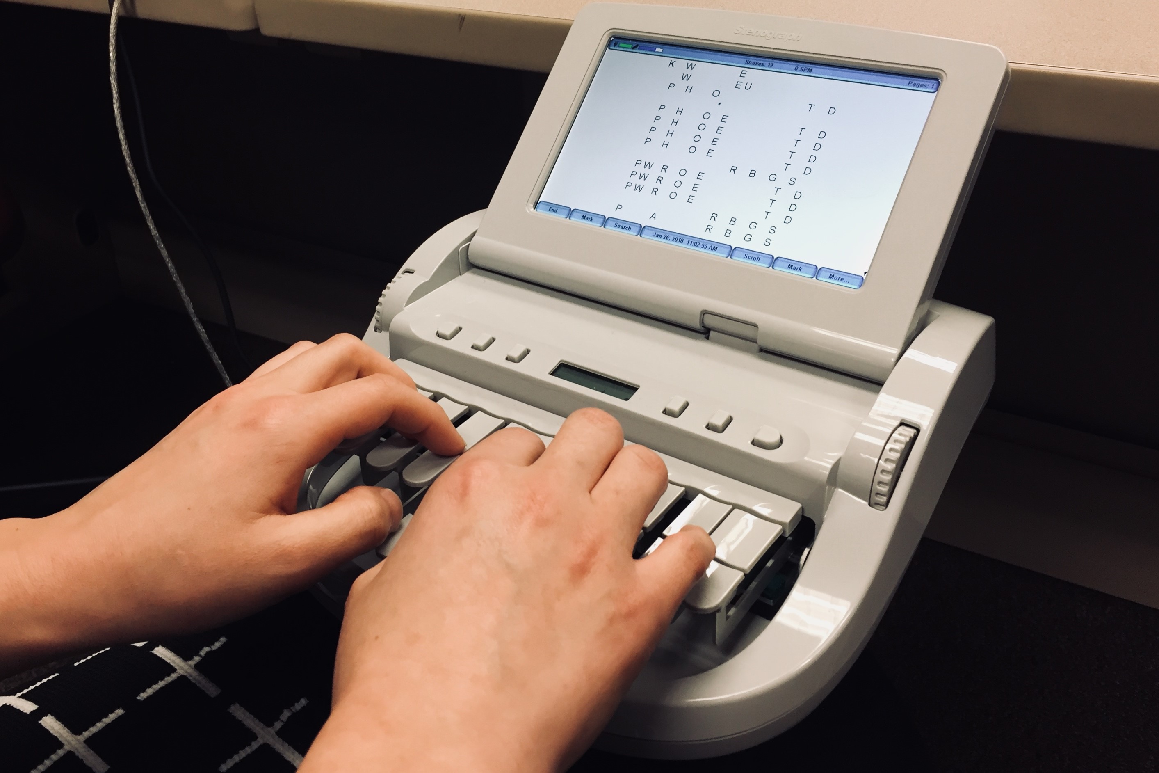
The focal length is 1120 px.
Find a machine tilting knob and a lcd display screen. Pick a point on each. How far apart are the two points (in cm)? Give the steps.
Machine tilting knob: at (891, 465), depth ≈ 39.4 cm
Lcd display screen: at (741, 155), depth ≈ 46.3 cm
Difference across the image ≈ 13.0 cm
Depth difference = 46.3 - 39.4 = 6.9 cm
Distance = sqrt(difference across the image^2 + depth difference^2) = sqrt(13.0^2 + 6.9^2) = 14.7 cm
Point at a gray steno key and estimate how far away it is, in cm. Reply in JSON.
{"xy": [438, 463], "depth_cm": 42.9}
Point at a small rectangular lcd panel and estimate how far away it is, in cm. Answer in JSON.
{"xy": [594, 381], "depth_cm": 46.0}
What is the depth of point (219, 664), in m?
0.43
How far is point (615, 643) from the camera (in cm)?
35.1
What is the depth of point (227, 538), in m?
0.38
